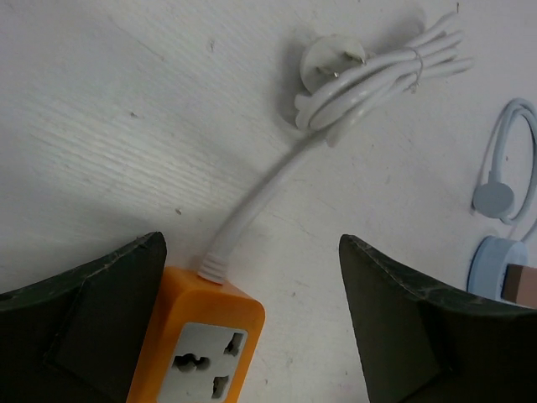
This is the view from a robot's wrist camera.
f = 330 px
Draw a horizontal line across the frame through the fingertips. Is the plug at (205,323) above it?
No.
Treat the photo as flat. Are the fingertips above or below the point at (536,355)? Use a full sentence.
In the photo, the fingertips are above the point at (536,355).
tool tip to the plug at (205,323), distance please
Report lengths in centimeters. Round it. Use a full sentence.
The plug at (205,323) lies roughly 4cm from the fingertips.
